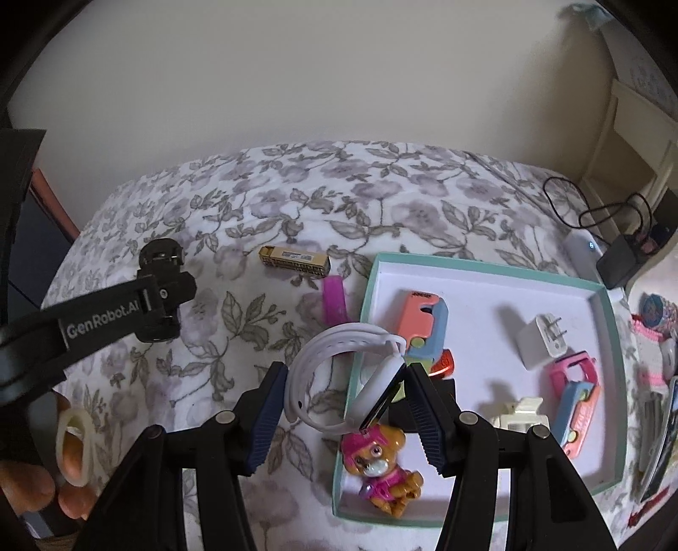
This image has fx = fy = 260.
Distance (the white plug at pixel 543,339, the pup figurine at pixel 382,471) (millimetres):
165
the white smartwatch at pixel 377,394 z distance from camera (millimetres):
101
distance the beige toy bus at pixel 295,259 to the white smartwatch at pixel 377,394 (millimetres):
198
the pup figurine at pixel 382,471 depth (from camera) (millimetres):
145
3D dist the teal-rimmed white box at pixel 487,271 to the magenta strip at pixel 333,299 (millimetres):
160
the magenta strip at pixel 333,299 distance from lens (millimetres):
252
